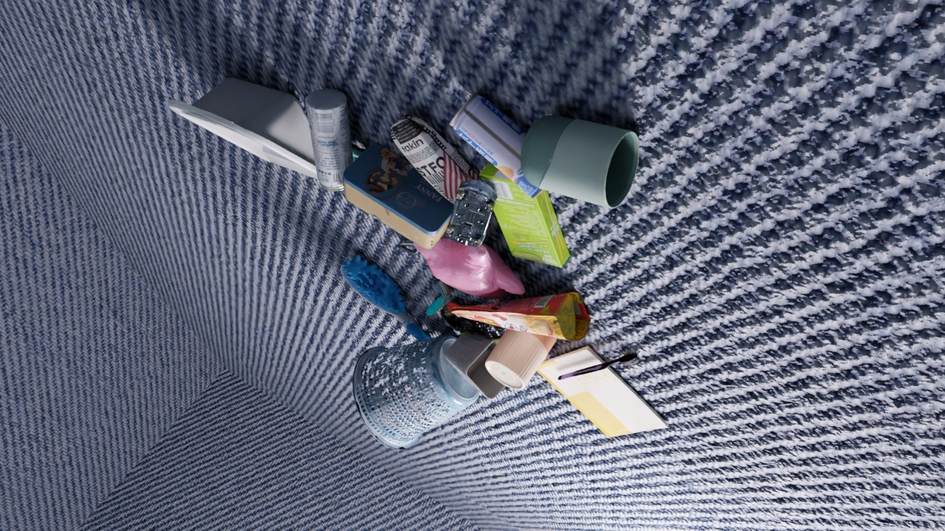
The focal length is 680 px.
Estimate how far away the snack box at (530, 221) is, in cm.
91.3
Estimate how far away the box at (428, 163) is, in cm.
91.9
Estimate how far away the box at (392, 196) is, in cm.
100.4
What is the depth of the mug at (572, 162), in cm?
73.6
